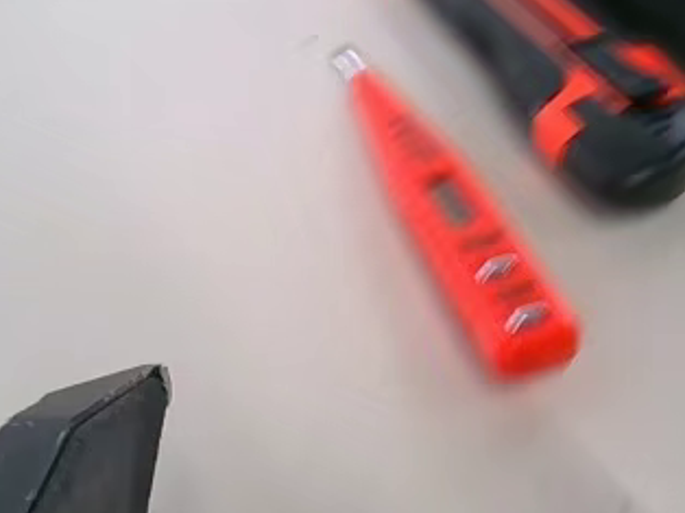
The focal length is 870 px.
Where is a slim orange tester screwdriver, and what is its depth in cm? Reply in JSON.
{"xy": [522, 326], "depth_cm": 14.3}
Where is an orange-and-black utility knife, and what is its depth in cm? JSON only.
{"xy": [614, 118], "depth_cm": 17.7}
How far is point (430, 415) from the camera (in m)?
0.142
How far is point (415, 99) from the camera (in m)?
0.196
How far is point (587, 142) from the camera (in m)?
0.176
